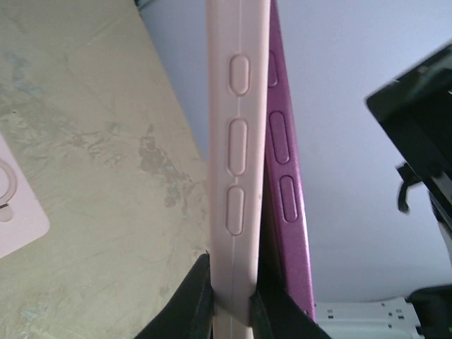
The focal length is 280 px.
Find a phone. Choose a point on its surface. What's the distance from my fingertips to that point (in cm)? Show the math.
Where the fingertips would meet: pixel (230, 268), depth ≈ 9.5 cm
Phone: pixel (237, 22), depth ≈ 5.0 cm
Ahead = object depth − fingertip depth = 5.0 − 9.5 = -4.5 cm
Right of the fingertips ≈ 0.1 cm
Down from the fingertips ≈ -6.0 cm
Total distance = √(ahead² + right² + down²) = √((-4.5)² + 0.1² + (-6.0)²) = 7.5 cm
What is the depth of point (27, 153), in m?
0.322
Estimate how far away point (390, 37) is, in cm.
58.9
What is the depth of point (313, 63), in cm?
64.6
